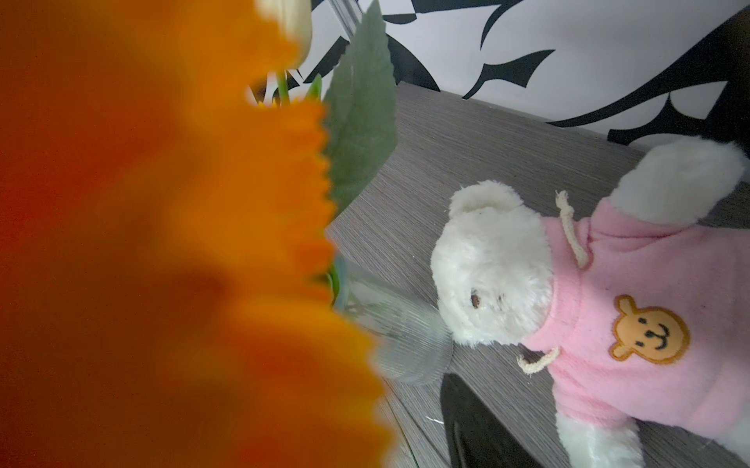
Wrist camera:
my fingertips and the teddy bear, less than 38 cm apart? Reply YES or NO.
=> YES
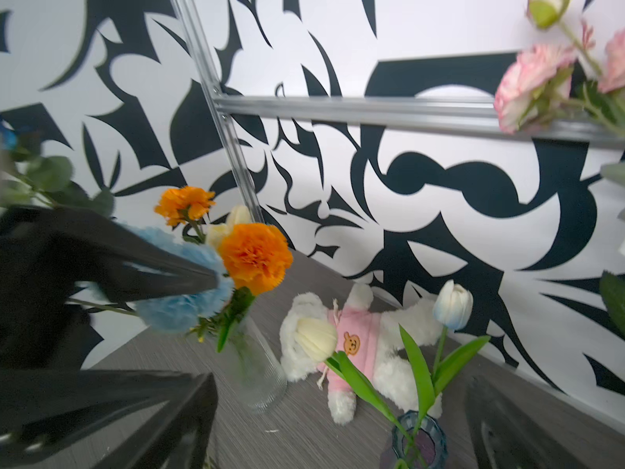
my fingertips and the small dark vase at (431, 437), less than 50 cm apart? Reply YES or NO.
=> YES
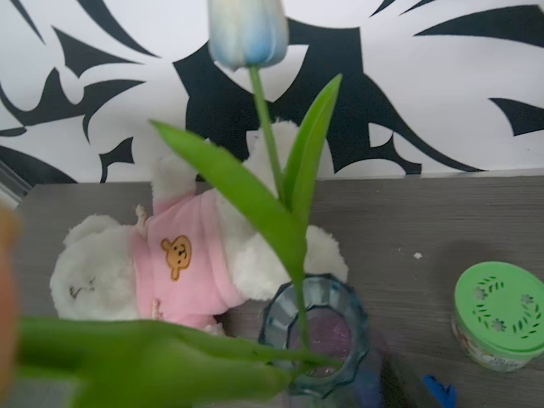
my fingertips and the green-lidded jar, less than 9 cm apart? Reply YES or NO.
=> NO
